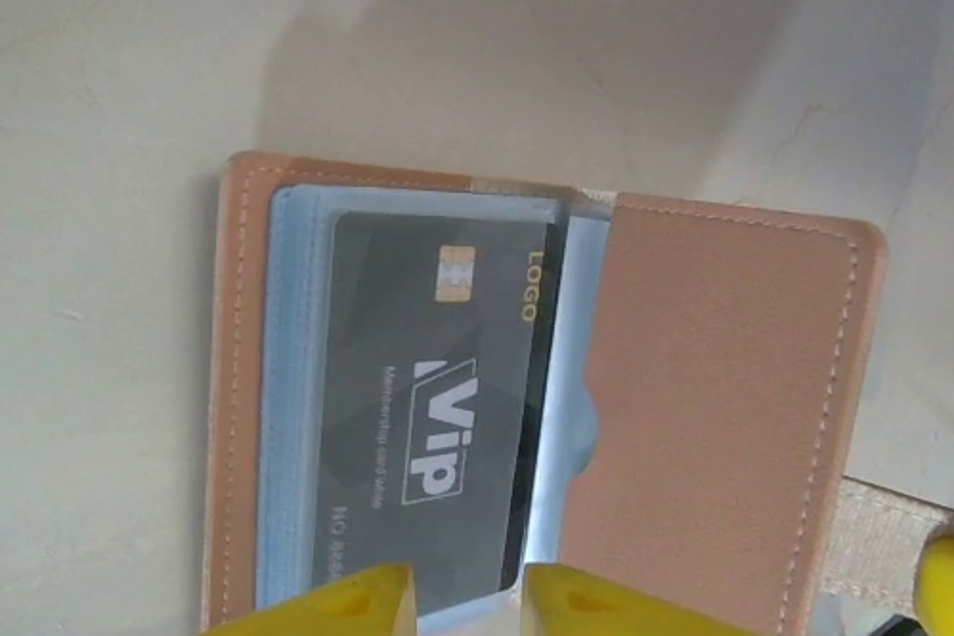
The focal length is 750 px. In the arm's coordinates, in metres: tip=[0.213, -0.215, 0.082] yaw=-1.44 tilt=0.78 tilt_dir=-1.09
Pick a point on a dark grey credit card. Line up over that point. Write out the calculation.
Dark grey credit card: at (431, 318)
Going straight down, the gripper lands at: (236, 464)
Error right in the picture ≈ 0.035 m
Error up in the picture ≈ 0.025 m
Picture right, in the arm's axes = (cos(yaw), sin(yaw)) = (cos(-1.44), sin(-1.44)) = (0.130, -0.991)
Picture up, in the arm's axes = (-sin(yaw), cos(yaw)) = (0.991, 0.130)
Move = error right * picture right + error up * picture up = 0.035 * (0.130, -0.991) + 0.025 * (0.991, 0.130) = (0.029, -0.031) m
Goal = tip + move = (0.213, -0.215) + (0.029, -0.031) = (0.242, -0.246) m
Length of the move = sqrt(0.029^2 + (-0.031)^2) = 0.042 m
Lined up already (within 0.02 m)? 0.042 >= 0.02, so no
